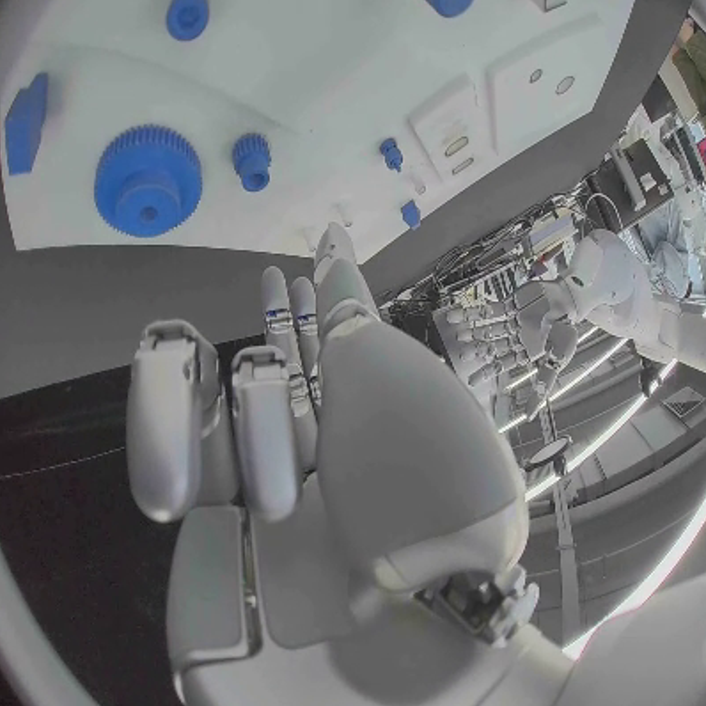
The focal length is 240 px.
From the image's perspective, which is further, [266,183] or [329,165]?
[329,165]

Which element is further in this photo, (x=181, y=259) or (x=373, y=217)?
(x=373, y=217)

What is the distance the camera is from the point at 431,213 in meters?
0.30

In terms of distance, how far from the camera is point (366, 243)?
0.30 meters

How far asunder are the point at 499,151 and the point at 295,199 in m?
0.21

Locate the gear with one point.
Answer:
(146,178)

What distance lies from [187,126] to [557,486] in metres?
3.53

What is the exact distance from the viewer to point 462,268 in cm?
66.9

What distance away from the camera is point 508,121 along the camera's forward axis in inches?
5.69

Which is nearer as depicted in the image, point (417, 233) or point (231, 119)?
point (231, 119)

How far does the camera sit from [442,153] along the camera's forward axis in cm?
16.8

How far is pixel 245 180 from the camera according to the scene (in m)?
0.11

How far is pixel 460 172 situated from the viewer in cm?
20.6

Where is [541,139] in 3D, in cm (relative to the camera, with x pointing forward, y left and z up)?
(18.5, -22.9, 20.7)

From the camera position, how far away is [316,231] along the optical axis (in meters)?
0.23

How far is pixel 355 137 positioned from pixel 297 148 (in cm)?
4.1

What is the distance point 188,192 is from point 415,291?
80.6 cm

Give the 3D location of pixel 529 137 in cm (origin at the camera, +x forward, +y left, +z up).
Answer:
(17.6, -19.6, 19.2)
